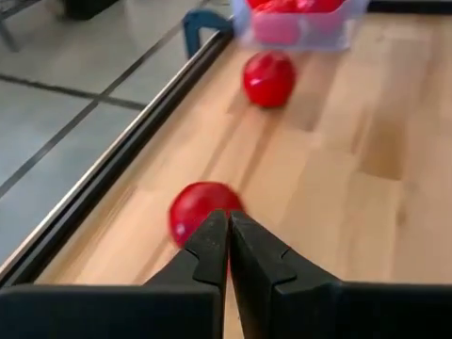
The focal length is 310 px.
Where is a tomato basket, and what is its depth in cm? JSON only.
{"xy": [282, 31], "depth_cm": 46.0}
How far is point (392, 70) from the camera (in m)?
0.406
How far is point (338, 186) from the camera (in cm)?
29.5
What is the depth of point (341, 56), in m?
0.445
